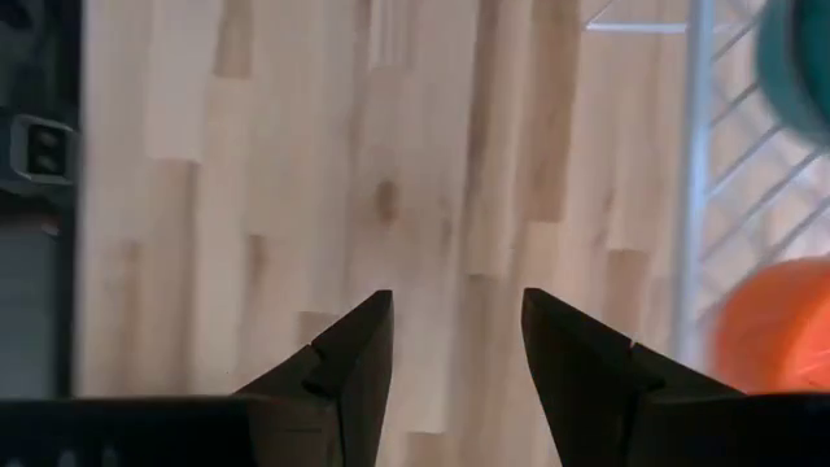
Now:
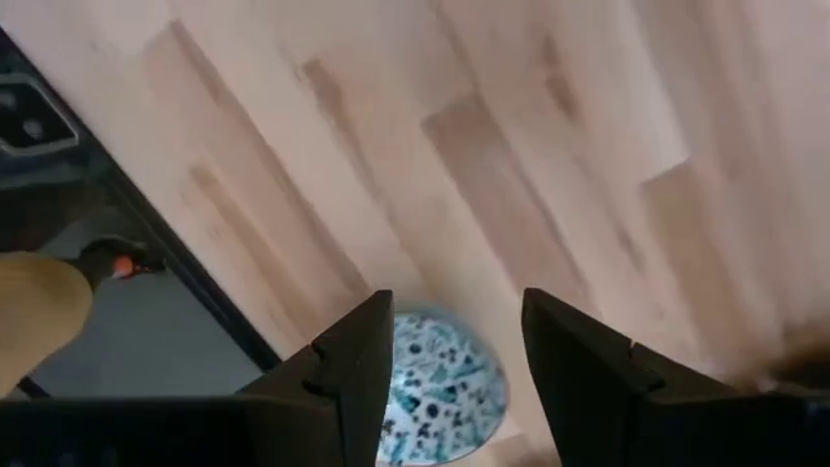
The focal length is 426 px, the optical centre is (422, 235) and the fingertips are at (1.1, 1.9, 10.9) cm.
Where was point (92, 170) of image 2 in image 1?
[64, 201]
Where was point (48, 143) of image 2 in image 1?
[50, 175]
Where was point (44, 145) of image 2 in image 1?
[47, 176]
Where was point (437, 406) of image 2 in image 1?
out of view
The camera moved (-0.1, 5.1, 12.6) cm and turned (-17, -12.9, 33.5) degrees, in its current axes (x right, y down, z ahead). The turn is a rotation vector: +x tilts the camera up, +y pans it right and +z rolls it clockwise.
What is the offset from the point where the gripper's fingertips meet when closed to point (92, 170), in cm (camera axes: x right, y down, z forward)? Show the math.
Same point in image 1: (64, 201)
Lens distortion: small
With the camera's turn undone = (64, 201) rotated by (17, 12.9, -33.5) degrees = (201, 245)
Parallax in x = 201 − 92 = 109 px
Pixels from centre = 201 − 422 = -221 px
Depth = (focal length × move right − pixels from centre × move ahead) ÷ parallax = (426 × (-0.1) − (-221) × 12.6) ÷ 109 = (-42.6 − (-2784.6)) ÷ 109 = 2742 ÷ 109 = 25.2 cm
Right of the camera ≈ -19.8 cm
Down from the camera ≈ -3.9 cm
From the fingertips = (right, down, depth) − fingertips = (-19.8, -3.9, 25.2) − (1.1, 1.9, 10.9) = (-20.9, -5.8, 14.3) cm
Between the fingers? no
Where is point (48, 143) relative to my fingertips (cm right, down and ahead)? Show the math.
Same point in image 1: (50, 175)
Lens distortion: small
With the camera's turn undone = (50, 175) rotated by (17, 12.9, -33.5) degrees = (177, 233)
Parallax in x = 177 − 48 = 129 px
Pixels from centre = 177 − 422 = -245 px
Depth = (focal length × move right − pixels from centre × move ahead) ÷ parallax = (426 × (-0.1) − (-245) × 12.6) ÷ 129 = (-42.6 − (-3087)) ÷ 129 = 3044.4 ÷ 129 = 23.6 cm
Right of the camera ≈ -21.1 cm
Down from the camera ≈ -5.2 cm
From the fingertips = (right, down, depth) − fingertips = (-21.1, -5.2, 23.6) − (1.1, 1.9, 10.9) = (-22.2, -7.1, 12.7) cm
Between the fingers? no
